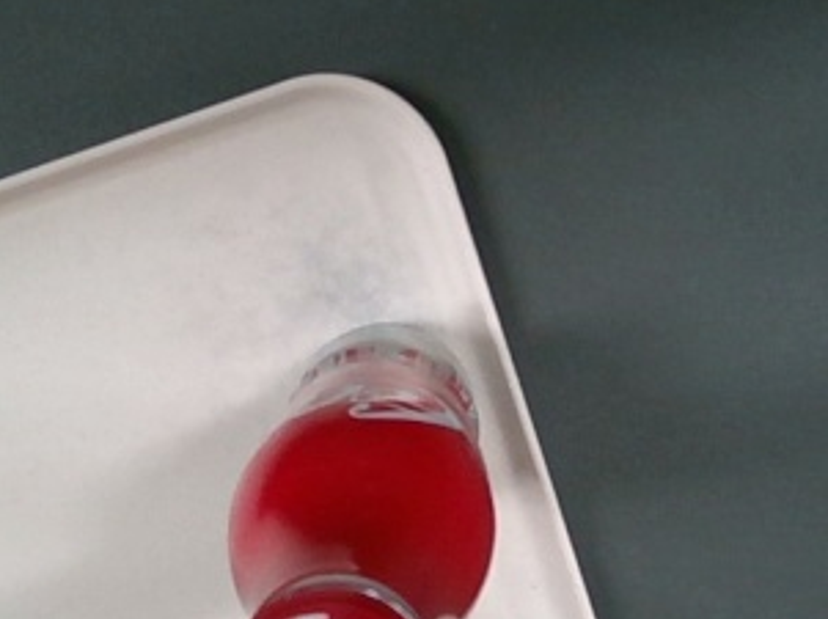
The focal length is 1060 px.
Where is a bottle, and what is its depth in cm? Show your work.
Pixel: (364, 507)
Edge pixels: (235, 574), (480, 586)
Span in the image = sqrt((480 - 235)^2 + (586 - 574)^2) = 245 px
Real span: about 4.5 cm
Distance = focal length * real span / span in the image = 1060 * 4.5 / 245 = 19.5 cm
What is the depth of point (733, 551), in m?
0.32
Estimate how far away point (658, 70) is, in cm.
29.8
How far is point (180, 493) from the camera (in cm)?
31.2
